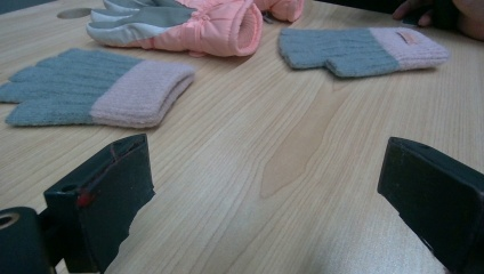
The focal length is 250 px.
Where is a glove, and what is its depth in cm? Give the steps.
Position in the image: (360, 53)
Edge pixels: (280, 53), (448, 51)
Apparent size = sqrt((448 - 280)^2 + (53 - 51)^2) = 168 px
Real size: about 16.3 cm
Distance from the camera = focal length * real size / apparent size = 250 * 16.3 / 168 = 24.3 cm
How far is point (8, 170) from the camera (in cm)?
15.5
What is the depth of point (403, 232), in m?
0.13
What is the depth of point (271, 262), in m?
0.12
